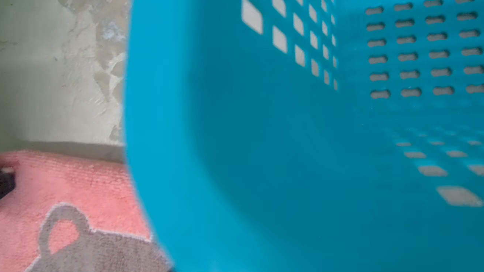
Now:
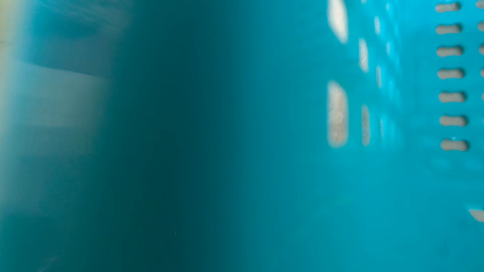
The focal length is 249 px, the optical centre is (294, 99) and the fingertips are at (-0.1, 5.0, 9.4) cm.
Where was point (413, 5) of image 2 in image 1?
out of view
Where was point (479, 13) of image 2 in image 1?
out of view
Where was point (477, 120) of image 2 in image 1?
[395, 74]
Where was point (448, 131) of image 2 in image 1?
[375, 84]
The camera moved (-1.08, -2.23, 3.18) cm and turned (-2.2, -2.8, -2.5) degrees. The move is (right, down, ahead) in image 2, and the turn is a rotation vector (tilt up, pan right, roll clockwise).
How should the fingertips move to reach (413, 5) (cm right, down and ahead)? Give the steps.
In image 1: out of view, so can't triangulate
Estimated depth ≈ 10.9 cm
Right of the camera ≈ 5.2 cm
Down from the camera ≈ -3.9 cm
Offset = (right, down, depth) − fingertips = (5.2, -3.9, 10.9) − (-0.1, 5.0, 9.4) = (5.3, -8.9, 1.5) cm
Would closing now pinch that exact spot? no
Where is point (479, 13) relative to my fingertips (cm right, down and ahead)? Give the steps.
In image 1: out of view, so can't triangulate
Estimated depth ≈ 10.1 cm
Right of the camera ≈ 7.5 cm
Down from the camera ≈ -3.3 cm
Offset = (right, down, depth) − fingertips = (7.5, -3.3, 10.1) − (-0.1, 5.0, 9.4) = (7.6, -8.3, 0.7) cm
Would closing now pinch that exact spot? no
